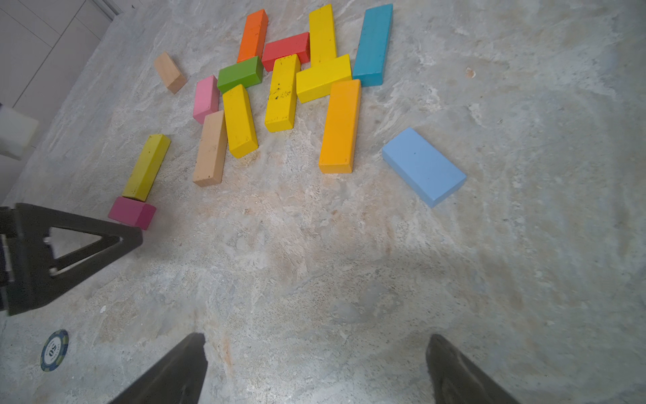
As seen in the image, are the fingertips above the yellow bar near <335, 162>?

No.

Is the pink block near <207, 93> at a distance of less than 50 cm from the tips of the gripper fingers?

Yes.

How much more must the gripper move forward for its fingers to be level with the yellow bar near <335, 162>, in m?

0.141 m from the fingertips.

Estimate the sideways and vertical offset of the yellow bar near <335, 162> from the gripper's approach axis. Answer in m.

Go 0.018 m to the right and 0.035 m up.

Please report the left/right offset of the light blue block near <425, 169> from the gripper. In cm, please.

Looks like 8.5 cm to the right.

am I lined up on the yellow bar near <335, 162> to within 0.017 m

No.

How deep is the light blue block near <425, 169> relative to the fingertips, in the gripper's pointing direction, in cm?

It's 10.9 cm.

